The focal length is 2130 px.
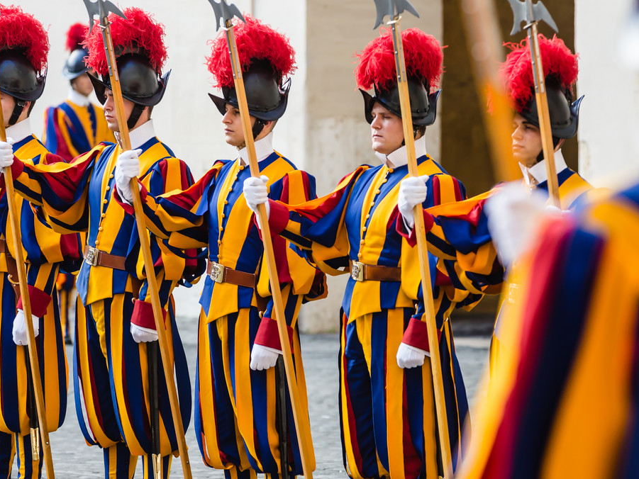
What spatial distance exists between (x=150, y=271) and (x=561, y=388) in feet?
19.6

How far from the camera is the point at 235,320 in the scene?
805cm

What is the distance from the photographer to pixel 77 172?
29.8 ft

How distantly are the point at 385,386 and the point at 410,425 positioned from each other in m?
0.17

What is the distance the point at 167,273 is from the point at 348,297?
4.00 feet

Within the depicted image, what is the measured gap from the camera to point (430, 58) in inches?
311

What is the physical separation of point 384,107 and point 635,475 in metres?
5.80

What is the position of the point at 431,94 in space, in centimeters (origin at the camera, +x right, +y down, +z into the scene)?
(43, -55, 808)

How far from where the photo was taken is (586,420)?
2087 mm

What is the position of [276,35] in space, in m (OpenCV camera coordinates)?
(-0.17, -0.81, 8.42)

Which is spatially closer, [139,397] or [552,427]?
[552,427]

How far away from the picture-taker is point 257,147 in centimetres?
835

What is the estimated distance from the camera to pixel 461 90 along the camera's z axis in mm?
20760

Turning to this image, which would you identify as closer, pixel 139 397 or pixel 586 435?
pixel 586 435

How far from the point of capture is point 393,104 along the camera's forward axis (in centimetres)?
774

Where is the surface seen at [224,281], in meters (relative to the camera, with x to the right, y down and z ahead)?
(-0.36, 0.16, 8.06)

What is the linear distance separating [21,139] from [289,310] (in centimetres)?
227

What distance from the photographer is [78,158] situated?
30.7 ft

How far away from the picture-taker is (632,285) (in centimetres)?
205

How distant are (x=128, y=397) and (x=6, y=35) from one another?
2.13 metres

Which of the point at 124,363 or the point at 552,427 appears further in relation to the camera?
the point at 124,363
